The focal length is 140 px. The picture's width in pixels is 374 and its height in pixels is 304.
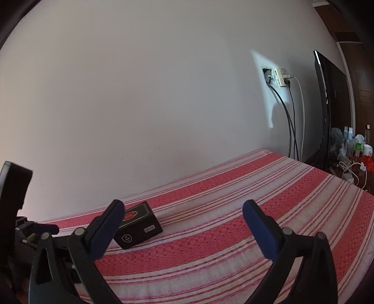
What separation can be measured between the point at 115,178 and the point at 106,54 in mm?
371

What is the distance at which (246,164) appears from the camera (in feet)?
1.34

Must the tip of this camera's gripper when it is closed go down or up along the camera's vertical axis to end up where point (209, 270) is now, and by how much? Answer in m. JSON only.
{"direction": "down", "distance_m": 0.115}

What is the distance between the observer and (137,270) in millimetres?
168

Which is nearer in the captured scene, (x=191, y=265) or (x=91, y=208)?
(x=191, y=265)

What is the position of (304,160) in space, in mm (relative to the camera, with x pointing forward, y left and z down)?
(621, -724, 4)

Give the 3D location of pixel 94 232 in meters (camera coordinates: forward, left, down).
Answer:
(0.063, 0.051, 0.042)

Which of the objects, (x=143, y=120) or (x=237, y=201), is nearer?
(x=237, y=201)

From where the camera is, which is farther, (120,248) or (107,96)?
(107,96)

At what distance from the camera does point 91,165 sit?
36.1cm

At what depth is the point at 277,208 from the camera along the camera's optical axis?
0.692ft

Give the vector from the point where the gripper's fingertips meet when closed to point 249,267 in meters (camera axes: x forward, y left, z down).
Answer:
(0.005, -0.087, 0.106)

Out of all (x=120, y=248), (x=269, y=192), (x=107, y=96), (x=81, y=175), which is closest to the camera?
(x=120, y=248)

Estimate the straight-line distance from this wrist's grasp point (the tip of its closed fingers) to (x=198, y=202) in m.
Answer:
0.19

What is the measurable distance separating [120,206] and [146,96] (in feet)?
1.11

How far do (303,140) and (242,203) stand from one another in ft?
2.14

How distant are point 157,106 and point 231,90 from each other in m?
0.24

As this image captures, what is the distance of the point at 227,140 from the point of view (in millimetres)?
452

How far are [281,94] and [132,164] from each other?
25.56 inches

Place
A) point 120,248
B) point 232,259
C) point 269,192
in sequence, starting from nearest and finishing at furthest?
point 232,259, point 120,248, point 269,192

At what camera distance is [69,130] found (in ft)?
1.03

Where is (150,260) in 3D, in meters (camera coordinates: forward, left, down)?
(0.186, 0.052, 0.164)

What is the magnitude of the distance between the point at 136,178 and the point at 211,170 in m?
0.23

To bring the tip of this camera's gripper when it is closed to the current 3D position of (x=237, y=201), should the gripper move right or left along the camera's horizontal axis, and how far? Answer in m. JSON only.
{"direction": "right", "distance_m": 0.111}

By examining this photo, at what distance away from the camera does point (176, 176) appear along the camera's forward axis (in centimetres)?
44.1

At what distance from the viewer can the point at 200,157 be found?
0.44 meters

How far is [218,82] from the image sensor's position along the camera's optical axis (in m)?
0.39
